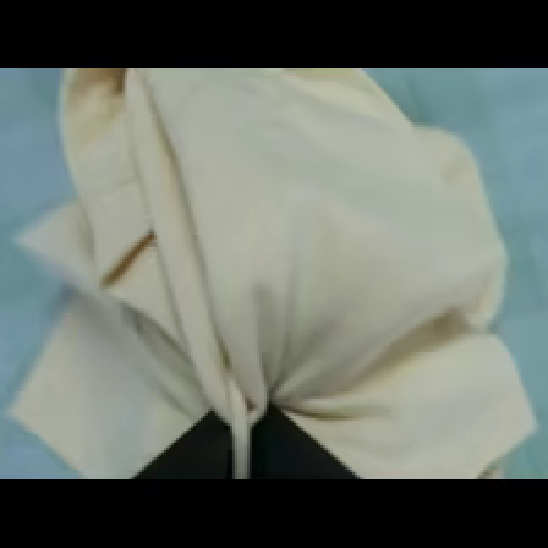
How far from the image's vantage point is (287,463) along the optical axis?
0.140 m

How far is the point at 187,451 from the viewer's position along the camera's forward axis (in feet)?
0.473

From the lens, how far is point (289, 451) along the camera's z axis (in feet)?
0.482
